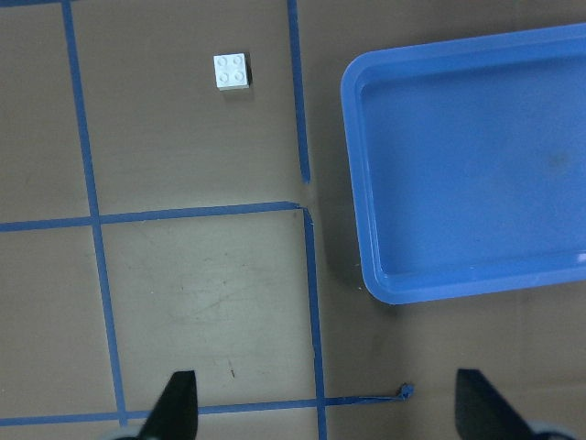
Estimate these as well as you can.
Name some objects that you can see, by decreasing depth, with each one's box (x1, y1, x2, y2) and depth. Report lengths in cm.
- blue plastic tray: [342, 25, 586, 303], 47.1 cm
- white toy brick: [213, 53, 249, 91], 44.6 cm

